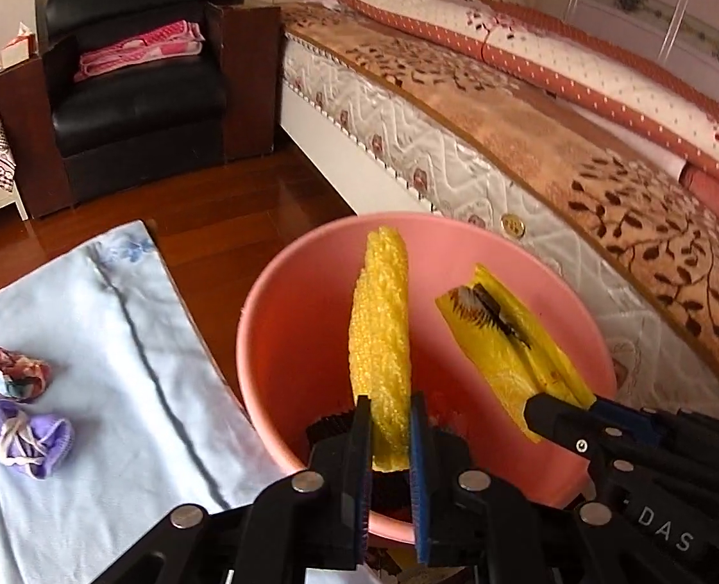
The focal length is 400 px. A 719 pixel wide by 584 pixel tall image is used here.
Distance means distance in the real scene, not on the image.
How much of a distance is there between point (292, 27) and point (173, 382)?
3.831 feet

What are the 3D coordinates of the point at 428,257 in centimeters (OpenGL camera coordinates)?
(5.3, 2.7, -30.5)

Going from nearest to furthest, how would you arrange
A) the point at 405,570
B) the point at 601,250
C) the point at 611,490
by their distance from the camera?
the point at 611,490, the point at 405,570, the point at 601,250

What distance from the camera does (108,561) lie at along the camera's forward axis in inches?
5.34

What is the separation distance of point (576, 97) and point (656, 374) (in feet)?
1.697

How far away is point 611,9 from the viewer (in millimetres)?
1810

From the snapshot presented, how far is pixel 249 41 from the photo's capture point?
980mm

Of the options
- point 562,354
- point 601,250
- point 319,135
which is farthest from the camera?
point 319,135

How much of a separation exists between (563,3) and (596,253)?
283.3 centimetres

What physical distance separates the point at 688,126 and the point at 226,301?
0.999 m

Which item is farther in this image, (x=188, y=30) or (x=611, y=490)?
(x=188, y=30)

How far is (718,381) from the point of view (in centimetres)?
30.1

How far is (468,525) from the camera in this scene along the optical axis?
0.065m

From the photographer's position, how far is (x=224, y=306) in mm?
894

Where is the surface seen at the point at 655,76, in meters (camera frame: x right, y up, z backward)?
(1.022, 0.784, -0.944)

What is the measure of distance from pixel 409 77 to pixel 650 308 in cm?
56.4

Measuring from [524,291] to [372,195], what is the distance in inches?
25.64

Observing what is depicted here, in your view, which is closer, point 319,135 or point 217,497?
point 217,497

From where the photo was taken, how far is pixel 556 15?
2.056 metres

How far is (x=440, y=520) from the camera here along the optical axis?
0.220ft

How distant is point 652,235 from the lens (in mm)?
376

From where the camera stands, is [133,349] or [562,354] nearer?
[562,354]

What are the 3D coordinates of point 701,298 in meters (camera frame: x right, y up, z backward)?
(0.381, -0.004, -0.320)
